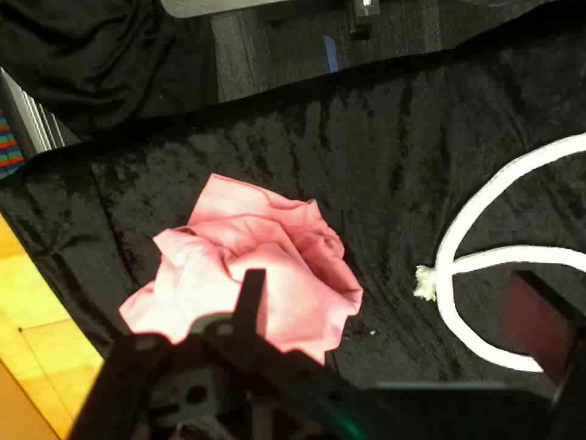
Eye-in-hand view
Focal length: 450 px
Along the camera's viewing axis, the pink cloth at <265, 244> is 14 in out.
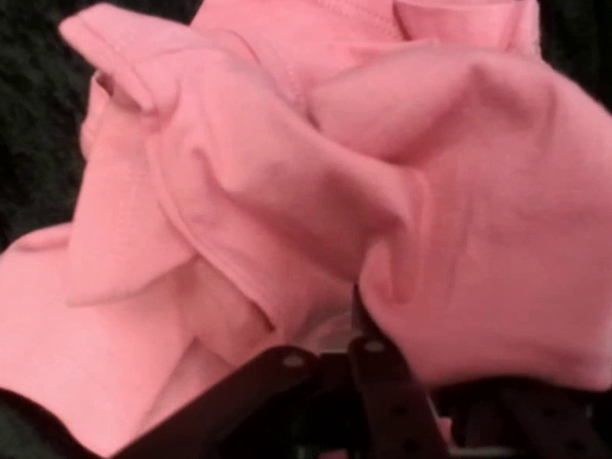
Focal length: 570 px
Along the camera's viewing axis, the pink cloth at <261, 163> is 5 in out.
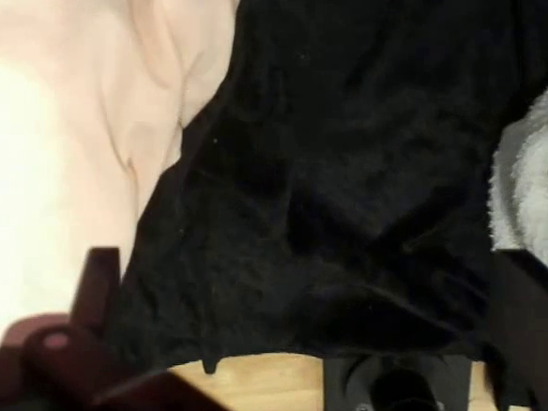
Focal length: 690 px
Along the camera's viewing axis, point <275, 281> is 14 in out.
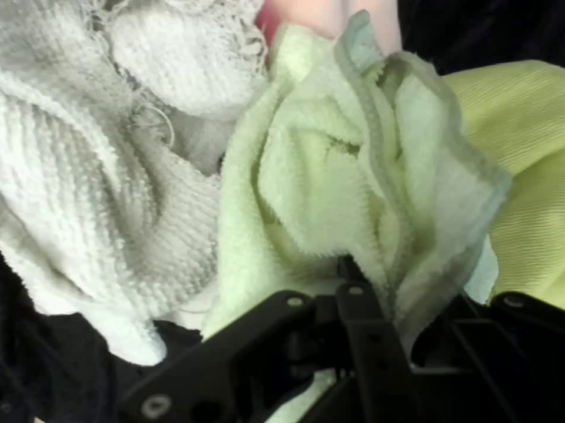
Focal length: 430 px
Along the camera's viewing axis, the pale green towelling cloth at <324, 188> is 6 in out.
